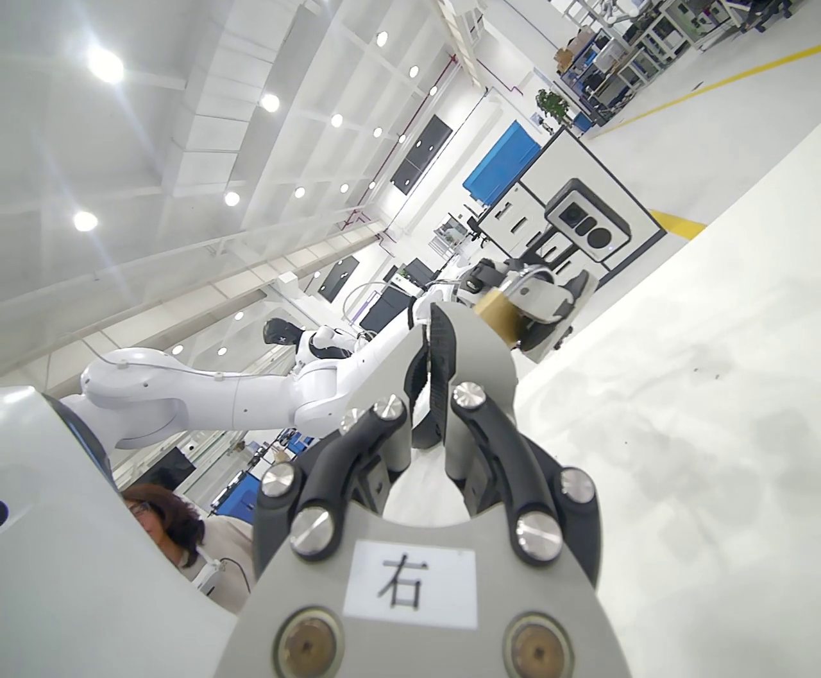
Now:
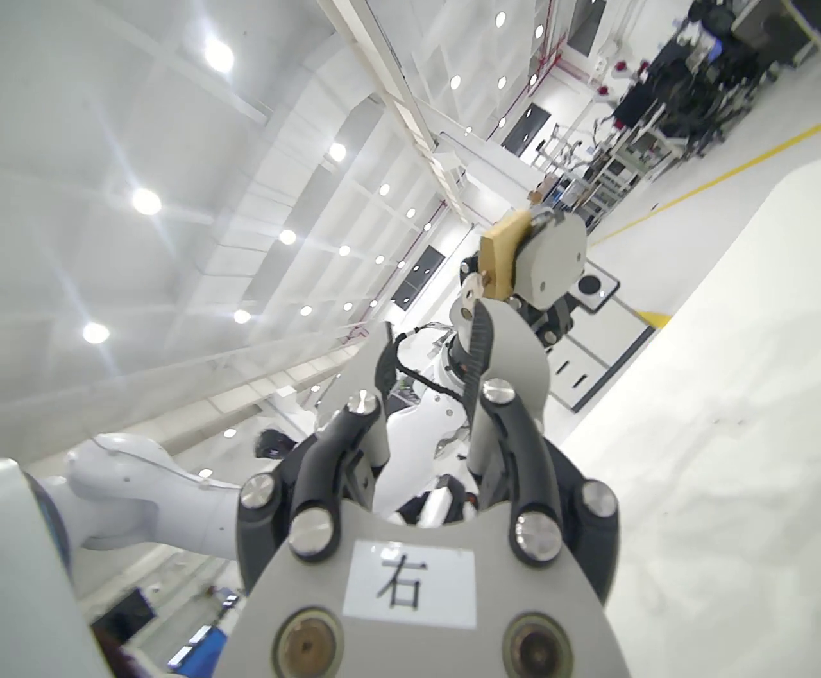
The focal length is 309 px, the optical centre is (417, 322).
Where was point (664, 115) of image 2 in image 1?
out of view
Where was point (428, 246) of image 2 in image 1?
[433, 116]
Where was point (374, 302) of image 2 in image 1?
[372, 184]
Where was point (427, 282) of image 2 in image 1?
[431, 161]
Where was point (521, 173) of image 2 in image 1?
[550, 24]
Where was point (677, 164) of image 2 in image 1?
[734, 35]
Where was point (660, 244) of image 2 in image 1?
[696, 133]
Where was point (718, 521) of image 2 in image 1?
[671, 457]
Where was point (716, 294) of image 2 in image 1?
[738, 228]
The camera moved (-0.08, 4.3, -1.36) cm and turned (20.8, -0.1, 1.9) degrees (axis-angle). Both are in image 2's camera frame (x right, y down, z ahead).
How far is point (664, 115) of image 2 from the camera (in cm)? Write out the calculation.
Match in image 1: out of view, so can't triangulate
Estimated depth ~ 358.0 cm
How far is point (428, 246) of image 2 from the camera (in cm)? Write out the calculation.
Match in image 1: (433, 116)
Lens distortion: small
Corrected for the turn = (433, 116) rotated by (-20.8, 0.1, -1.9) degrees = (427, 251)
Shift in y = 251 - 246 = 5 px, too small to triangulate
Estimated depth ~ 638.9 cm
